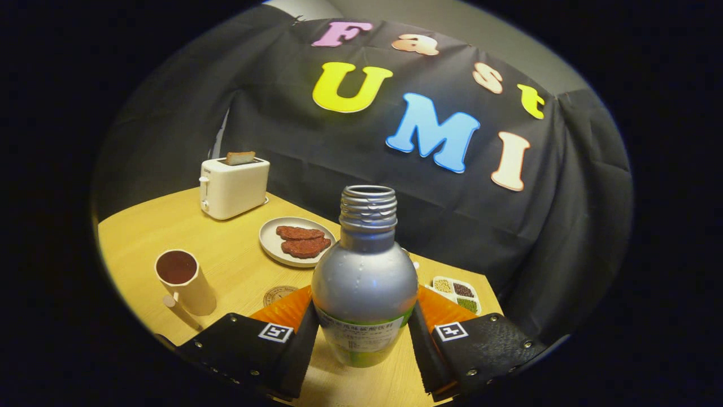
| measured depth of the point at <370, 321> | 3.3 in |
| measured depth of the point at <488, 195> | 24.9 in |
| measured depth of the point at <242, 259> | 12.9 in |
| measured depth of the point at <262, 177> | 20.6 in |
| measured depth of the point at <245, 229> | 17.1 in |
| measured depth of the point at <248, 96> | 25.1 in |
